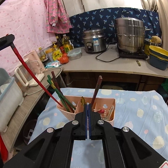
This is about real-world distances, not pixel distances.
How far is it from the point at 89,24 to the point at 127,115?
1.06m

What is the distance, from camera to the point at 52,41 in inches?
36.81

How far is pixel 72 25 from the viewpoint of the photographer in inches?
35.14

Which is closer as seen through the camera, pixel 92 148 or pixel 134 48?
pixel 92 148

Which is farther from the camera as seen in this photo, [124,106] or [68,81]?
[68,81]

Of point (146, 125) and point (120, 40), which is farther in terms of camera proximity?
point (120, 40)

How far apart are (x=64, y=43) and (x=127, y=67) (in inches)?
29.57

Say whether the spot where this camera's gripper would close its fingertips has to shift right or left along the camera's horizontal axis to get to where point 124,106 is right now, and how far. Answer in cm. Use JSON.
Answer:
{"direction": "right", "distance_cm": 17.6}

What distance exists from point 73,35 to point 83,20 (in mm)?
292

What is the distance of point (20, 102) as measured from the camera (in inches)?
16.99

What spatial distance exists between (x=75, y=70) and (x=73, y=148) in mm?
540

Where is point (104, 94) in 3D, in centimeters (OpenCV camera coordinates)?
(11.0, 5.9, 42.8)

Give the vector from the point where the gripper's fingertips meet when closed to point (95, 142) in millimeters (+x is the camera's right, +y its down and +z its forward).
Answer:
(37, 187, 122)

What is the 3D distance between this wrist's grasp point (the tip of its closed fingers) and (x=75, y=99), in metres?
0.16

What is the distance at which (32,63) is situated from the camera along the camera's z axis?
60.0 cm

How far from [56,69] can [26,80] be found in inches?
10.84

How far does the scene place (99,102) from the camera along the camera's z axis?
9.88 inches

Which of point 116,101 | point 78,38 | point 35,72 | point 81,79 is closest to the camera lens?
point 116,101

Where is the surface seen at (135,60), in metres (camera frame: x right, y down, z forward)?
(0.441, -0.211, 0.573)

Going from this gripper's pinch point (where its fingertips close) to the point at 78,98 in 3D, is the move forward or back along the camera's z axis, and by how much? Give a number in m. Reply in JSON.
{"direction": "forward", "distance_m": 0.145}

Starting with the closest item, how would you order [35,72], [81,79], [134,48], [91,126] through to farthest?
1. [91,126]
2. [134,48]
3. [35,72]
4. [81,79]

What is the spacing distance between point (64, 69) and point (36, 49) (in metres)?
0.48

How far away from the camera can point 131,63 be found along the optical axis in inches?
21.37

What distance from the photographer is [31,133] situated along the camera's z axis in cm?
52.6

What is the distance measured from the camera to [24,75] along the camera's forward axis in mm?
521

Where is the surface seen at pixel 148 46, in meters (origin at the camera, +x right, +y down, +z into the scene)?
(0.644, -0.392, 0.551)

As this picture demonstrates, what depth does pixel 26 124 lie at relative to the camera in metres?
0.58
